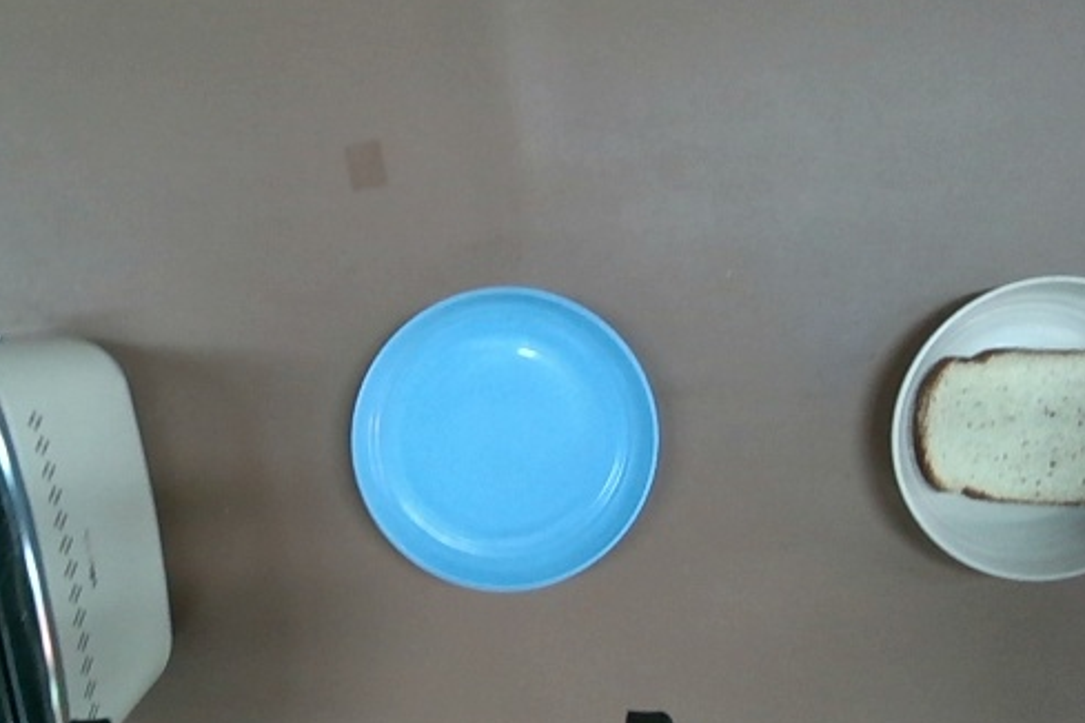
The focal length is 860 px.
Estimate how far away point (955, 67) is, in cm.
55.3
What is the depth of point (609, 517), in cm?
57.3
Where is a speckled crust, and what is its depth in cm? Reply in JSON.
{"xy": [939, 371], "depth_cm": 56.2}
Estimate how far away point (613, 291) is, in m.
0.572
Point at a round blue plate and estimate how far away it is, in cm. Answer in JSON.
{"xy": [504, 442], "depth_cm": 57.5}
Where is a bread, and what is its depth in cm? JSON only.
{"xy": [1017, 426], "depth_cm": 55.9}
